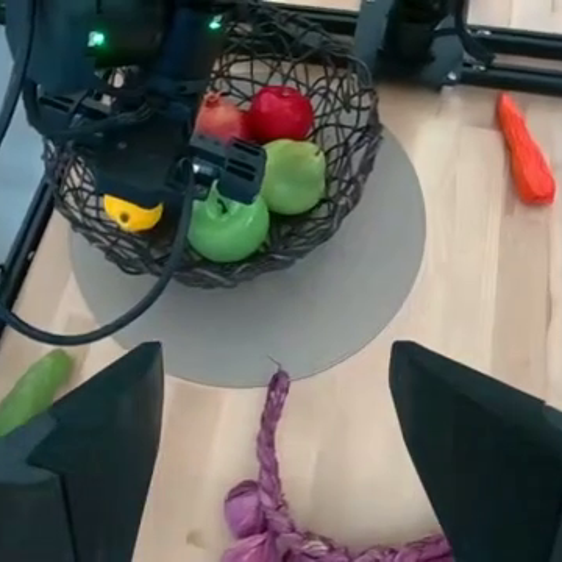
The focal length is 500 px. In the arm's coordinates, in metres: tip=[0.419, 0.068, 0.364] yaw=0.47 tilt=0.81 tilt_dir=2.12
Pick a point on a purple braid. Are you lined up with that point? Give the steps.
Purple braid: at (264, 525)
Spot straight below the gripper: (275, 473)
Gap right in the image ≈ -0.010 m
Gap up in the image ≈ -0.038 m
Image right, in the arm's axes = (cos(yaw), sin(yaw)) = (cos(0.47), sin(0.47)) = (0.892, 0.453)
Image up, in the arm's axes = (-sin(yaw), cos(yaw)) = (-0.453, 0.892)
Move = gap right × image right + gap up × image up = -0.010 × (0.892, 0.453) + (-0.038) × (-0.453, 0.892) = (0.008, -0.038) m
Goal = tip + move = (0.419, 0.068) + (0.008, -0.038) = (0.427, 0.030) m
Length of the move = √(0.008² + (-0.038)²) = 0.039 m
Lined up (within 0.02 m)? 0.039 ≥ 0.02, so no
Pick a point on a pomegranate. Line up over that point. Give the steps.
Pomegranate: at (219, 117)
Spot straight below the gripper: (275, 473)
Gap right in the image ≈ -0.043 m
Gap up in the image ≈ 0.320 m
Image right, in the arm's axes = (cos(yaw), sin(yaw)) = (cos(0.47), sin(0.47)) = (0.892, 0.453)
Image up, in the arm's axes = (-sin(yaw), cos(yaw)) = (-0.453, 0.892)
Move = gap right × image right + gap up × image up = -0.043 × (0.892, 0.453) + 0.320 × (-0.453, 0.892) = (-0.183, 0.266) m
Goal = tip + move = (0.419, 0.068) + (-0.183, 0.266) = (0.236, 0.334) m
Length of the move = √((-0.183)² + 0.266²) = 0.323 m
Lined up before the move (within 0.02 m)? 0.323 ≥ 0.02, so no
